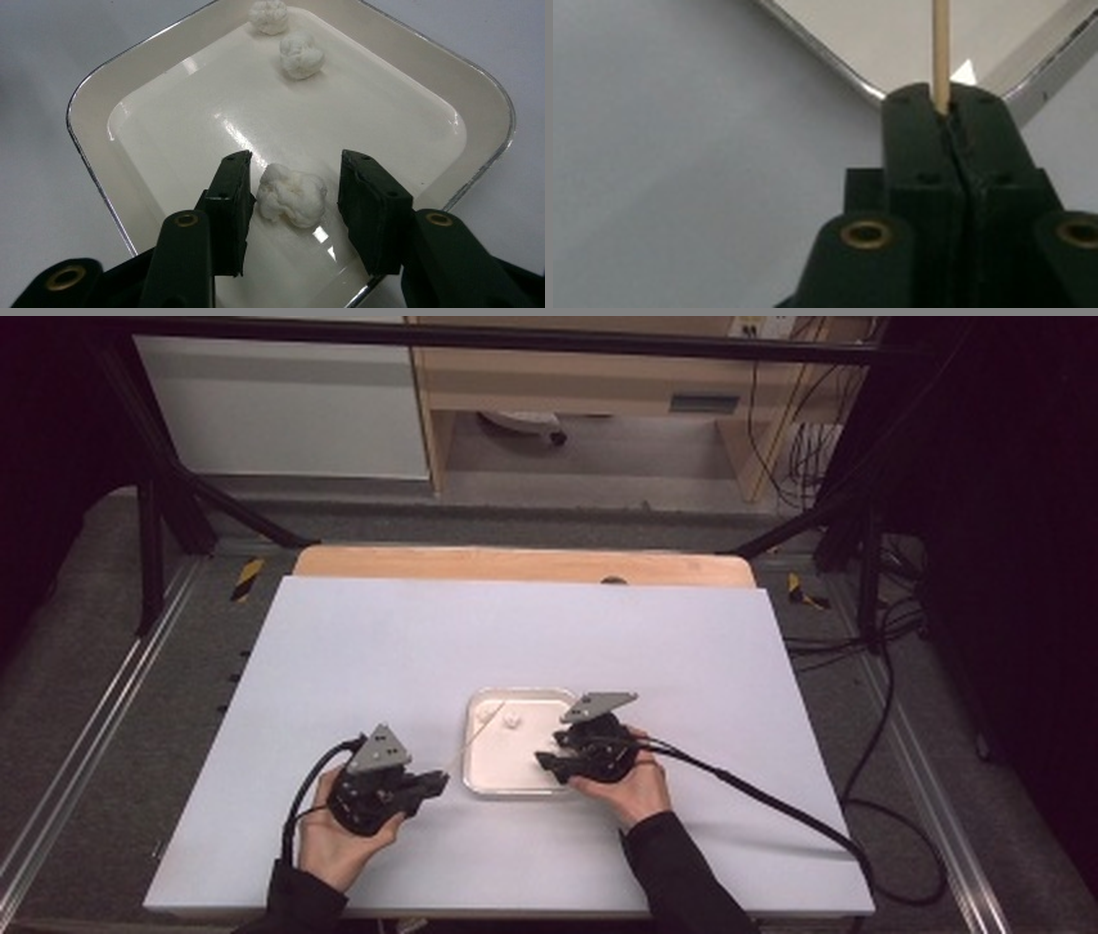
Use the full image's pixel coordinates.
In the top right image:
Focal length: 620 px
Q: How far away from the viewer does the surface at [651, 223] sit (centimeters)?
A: about 15.1 cm
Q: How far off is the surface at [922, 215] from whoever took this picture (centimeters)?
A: about 7.5 cm
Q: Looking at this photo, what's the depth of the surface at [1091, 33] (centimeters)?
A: about 18.3 cm
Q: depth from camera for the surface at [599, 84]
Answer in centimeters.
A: about 16.7 cm
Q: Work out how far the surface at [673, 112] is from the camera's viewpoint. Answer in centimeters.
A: about 16.5 cm
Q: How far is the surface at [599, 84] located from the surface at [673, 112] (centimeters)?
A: about 2.2 cm
